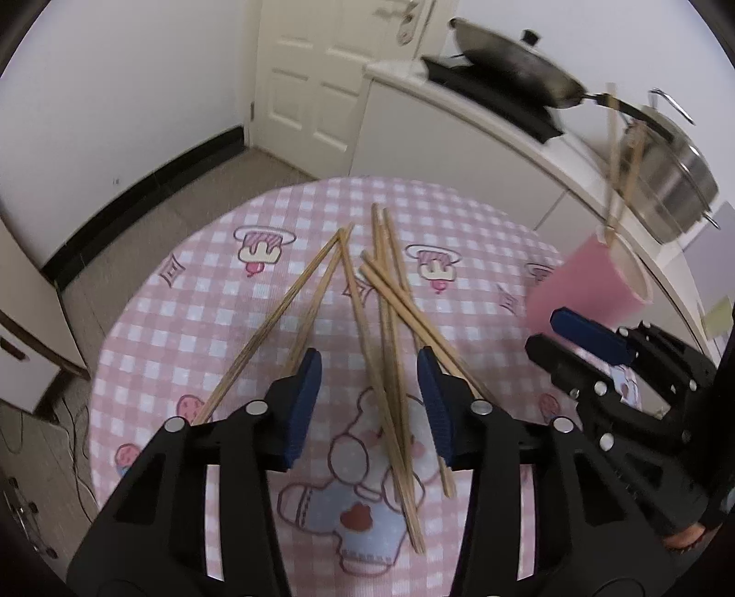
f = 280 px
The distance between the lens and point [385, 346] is 19.5 centimetres.
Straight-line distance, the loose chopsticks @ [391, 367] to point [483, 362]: 7.7 centimetres.
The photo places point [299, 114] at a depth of 111.6 centimetres.
